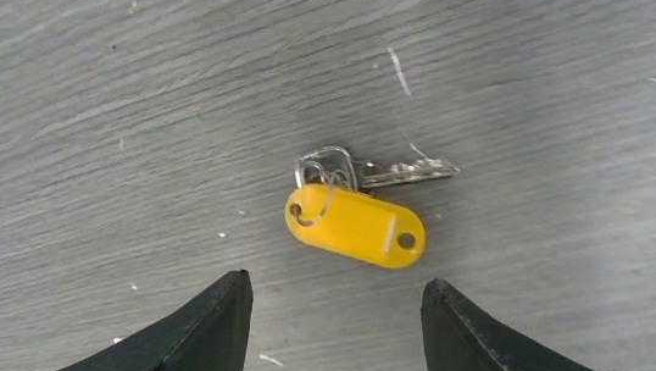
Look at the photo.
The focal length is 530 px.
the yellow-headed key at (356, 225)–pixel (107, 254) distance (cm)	10.3
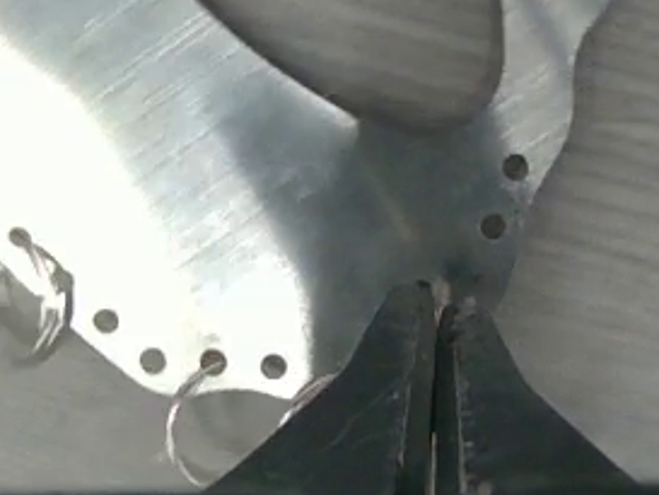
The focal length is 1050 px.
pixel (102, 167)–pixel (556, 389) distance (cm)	8.2
